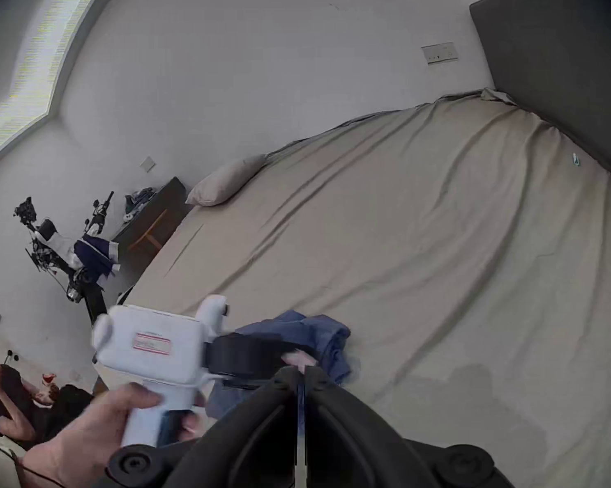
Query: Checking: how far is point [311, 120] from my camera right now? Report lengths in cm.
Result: 125.4 cm, roughly.
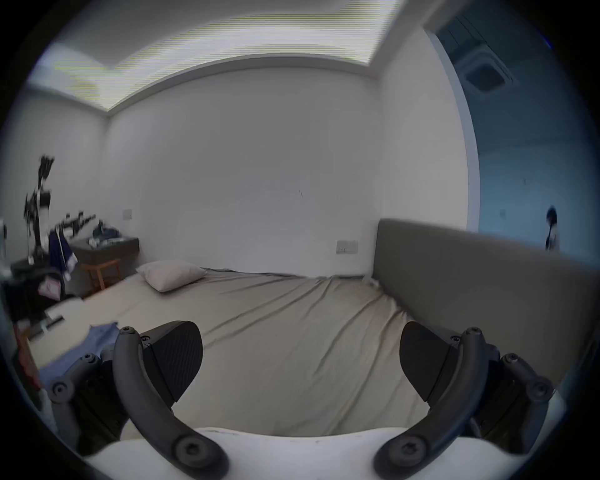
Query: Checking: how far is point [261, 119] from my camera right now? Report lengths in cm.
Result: 120.1 cm, roughly.
